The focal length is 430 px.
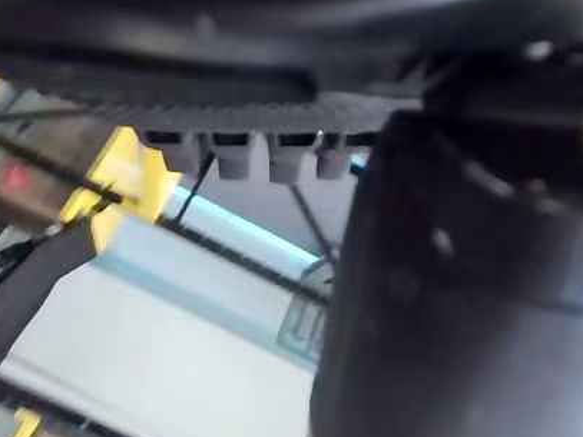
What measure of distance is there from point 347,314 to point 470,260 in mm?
18

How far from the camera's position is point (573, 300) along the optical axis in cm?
4.5

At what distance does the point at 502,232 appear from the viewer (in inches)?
1.82

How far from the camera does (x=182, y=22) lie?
4.7 cm

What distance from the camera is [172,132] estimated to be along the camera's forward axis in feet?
0.291

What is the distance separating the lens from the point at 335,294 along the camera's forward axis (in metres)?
0.062

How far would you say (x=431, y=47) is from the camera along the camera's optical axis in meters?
0.050

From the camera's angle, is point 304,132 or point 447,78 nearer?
point 447,78

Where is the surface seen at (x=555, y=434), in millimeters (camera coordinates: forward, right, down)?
(48, 28, 23)

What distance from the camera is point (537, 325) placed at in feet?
0.152

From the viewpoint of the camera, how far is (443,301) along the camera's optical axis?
49 millimetres

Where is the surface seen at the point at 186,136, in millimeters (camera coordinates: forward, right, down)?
(97, -24, -19)

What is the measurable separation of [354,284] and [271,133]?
5.1 cm

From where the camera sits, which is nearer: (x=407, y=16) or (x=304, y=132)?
(x=407, y=16)

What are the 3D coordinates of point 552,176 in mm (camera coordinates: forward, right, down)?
(45, 26, -4)

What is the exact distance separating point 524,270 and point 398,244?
0.013 metres

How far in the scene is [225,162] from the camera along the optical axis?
0.399 ft

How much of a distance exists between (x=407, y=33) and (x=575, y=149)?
2.2 centimetres

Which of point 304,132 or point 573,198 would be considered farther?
point 304,132

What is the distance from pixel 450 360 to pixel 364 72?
0.035 m
